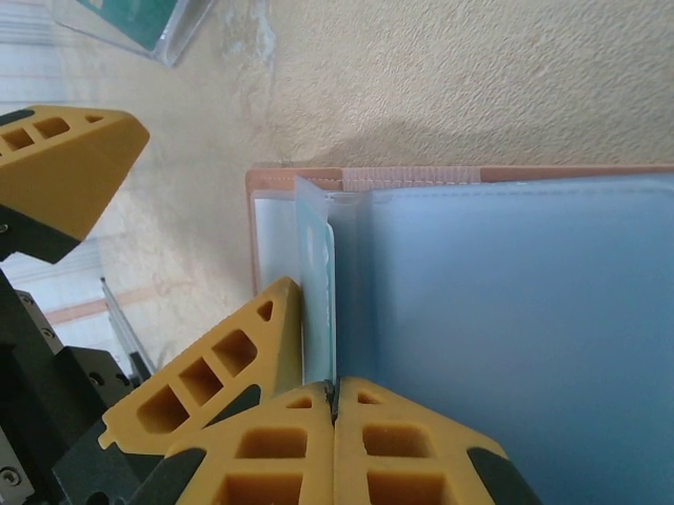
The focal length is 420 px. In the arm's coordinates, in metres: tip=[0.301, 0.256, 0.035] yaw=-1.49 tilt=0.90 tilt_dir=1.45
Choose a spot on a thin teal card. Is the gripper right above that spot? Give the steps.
Thin teal card: at (315, 284)
Spot straight below the gripper: (404, 365)
Gap right in the picture ≈ -0.024 m
Gap up in the picture ≈ 0.017 m
Picture right, in the arm's axes = (cos(yaw), sin(yaw)) = (cos(-1.49), sin(-1.49)) = (0.081, -0.997)
Picture up, in the arm's axes = (-sin(yaw), cos(yaw)) = (0.997, 0.081)
Move = gap right * picture right + gap up * picture up = -0.024 * (0.081, -0.997) + 0.017 * (0.997, 0.081) = (0.015, 0.025) m
Target = tip + move = (0.301, 0.256) + (0.015, 0.025) = (0.316, 0.281) m
Distance to move = sqrt(0.015^2 + 0.025^2) = 0.029 m
Lined up (within 0.02 m)? 0.029 >= 0.02, so no
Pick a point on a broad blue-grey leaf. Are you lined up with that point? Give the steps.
Broad blue-grey leaf: at (506, 316)
Spot straight below the gripper: (404, 365)
Gap right in the picture ≈ 0.025 m
Gap up in the picture ≈ 0.023 m
Picture right, in the arm's axes = (cos(yaw), sin(yaw)) = (cos(-1.49), sin(-1.49)) = (0.081, -0.997)
Picture up, in the arm's axes = (-sin(yaw), cos(yaw)) = (0.997, 0.081)
Move = gap right * picture right + gap up * picture up = 0.025 * (0.081, -0.997) + 0.023 * (0.997, 0.081) = (0.025, -0.023) m
Target = tip + move = (0.301, 0.256) + (0.025, -0.023) = (0.326, 0.233) m
Distance to move = sqrt(0.025^2 + (-0.023)^2) = 0.034 m
Lined up (within 0.02 m)? 0.034 >= 0.02, so no
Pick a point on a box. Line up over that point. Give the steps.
Box: at (159, 41)
Spot straight below the gripper: (404, 365)
Gap right in the picture ≈ -0.148 m
Gap up in the picture ≈ 0.094 m
Picture right, in the arm's axes = (cos(yaw), sin(yaw)) = (cos(-1.49), sin(-1.49)) = (0.081, -0.997)
Picture up, in the arm's axes = (-sin(yaw), cos(yaw)) = (0.997, 0.081)
Move = gap right * picture right + gap up * picture up = -0.148 * (0.081, -0.997) + 0.094 * (0.997, 0.081) = (0.082, 0.155) m
Target = tip + move = (0.301, 0.256) + (0.082, 0.155) = (0.383, 0.411) m
Distance to move = sqrt(0.082^2 + 0.155^2) = 0.175 m
Already lined up (within 0.02 m)? 0.175 >= 0.02, so no
